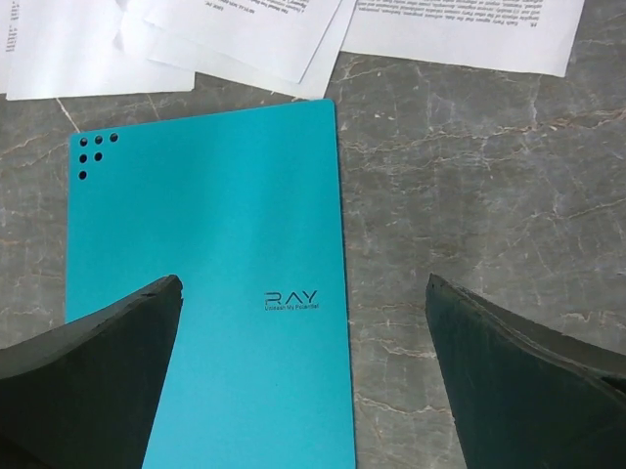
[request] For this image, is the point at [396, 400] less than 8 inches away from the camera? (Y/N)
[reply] N
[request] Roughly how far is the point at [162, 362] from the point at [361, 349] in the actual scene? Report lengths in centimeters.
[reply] approx 19.5 centimeters
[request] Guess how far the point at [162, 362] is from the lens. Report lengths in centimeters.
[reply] Depth: 13.0 centimeters.
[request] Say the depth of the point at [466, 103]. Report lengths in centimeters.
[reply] Approximately 30.3 centimeters.
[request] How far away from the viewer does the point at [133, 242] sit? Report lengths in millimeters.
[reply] The camera is 344 millimeters from the point at [133, 242].
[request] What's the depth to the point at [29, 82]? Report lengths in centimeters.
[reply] The camera is 41.0 centimeters from the point at [29, 82].
